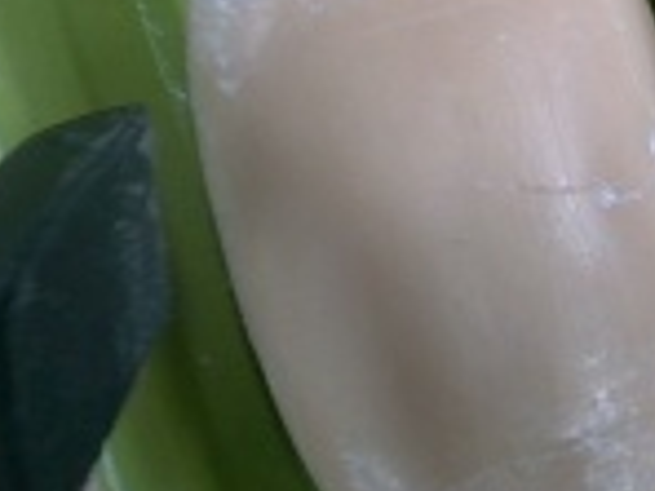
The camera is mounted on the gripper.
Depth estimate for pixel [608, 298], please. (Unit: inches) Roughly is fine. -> Its depth is about 3 inches.
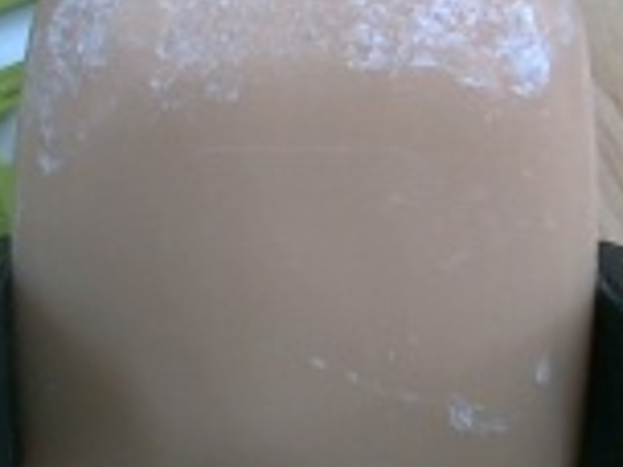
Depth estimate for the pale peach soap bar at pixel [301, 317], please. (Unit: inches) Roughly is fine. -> Its depth is about 3 inches.
